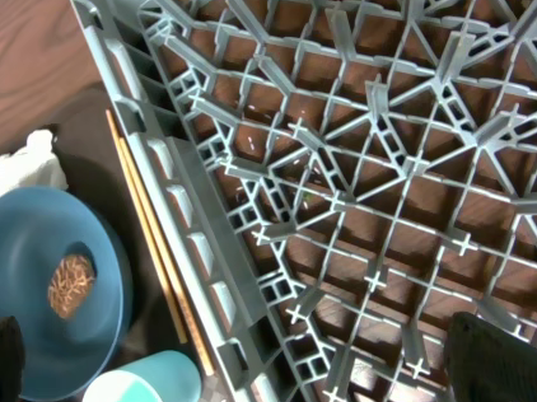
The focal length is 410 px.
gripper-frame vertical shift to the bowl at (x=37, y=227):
down 5.5 in
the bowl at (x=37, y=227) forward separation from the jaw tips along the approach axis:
12.2 in
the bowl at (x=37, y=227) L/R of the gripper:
left
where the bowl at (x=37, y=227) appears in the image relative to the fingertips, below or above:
above
